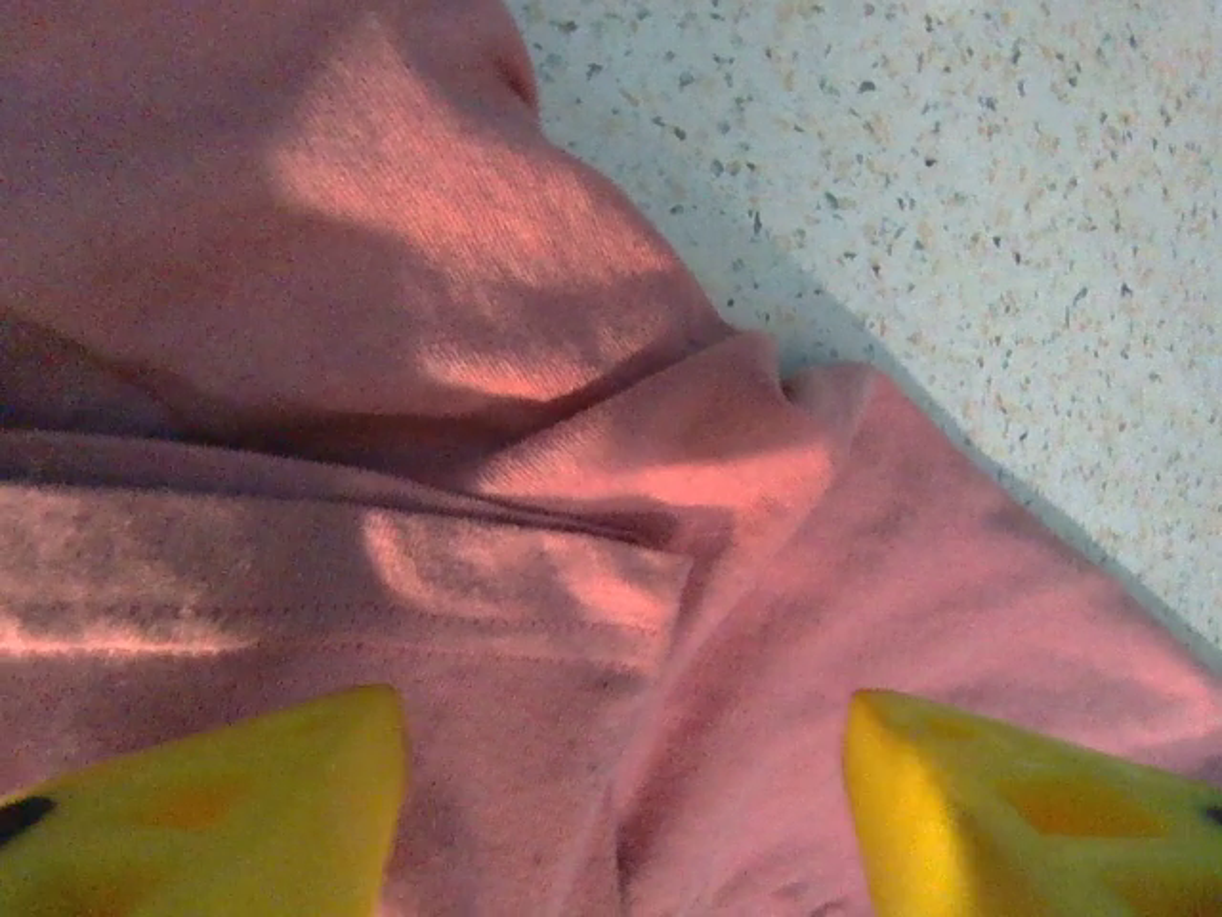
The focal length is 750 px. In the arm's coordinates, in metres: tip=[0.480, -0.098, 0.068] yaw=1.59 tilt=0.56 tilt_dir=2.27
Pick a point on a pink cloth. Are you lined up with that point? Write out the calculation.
Pink cloth: pixel (375, 402)
Spot straight below the gripper: (551, 659)
Error right in the image ≈ -0.023 m
Error up in the image ≈ 0.040 m
Image right, in the arm's axes = (cos(yaw), sin(yaw)) = (cos(1.59), sin(1.59)) = (-0.019, 1.000)
Image up, in the arm's axes = (-sin(yaw), cos(yaw)) = (-1.000, -0.019)
Move = error right * image right + error up * image up = -0.023 * (-0.019, 1.000) + 0.040 * (-1.000, -0.019) = (-0.040, -0.024) m
New position = tip + move = (0.480, -0.098) + (-0.040, -0.024) = (0.440, -0.122) m
Length of the move = sqrt((-0.040)^2 + (-0.024)^2) = 0.047 m
Lined up (within 0.02 m)? 0.047 >= 0.02, so no
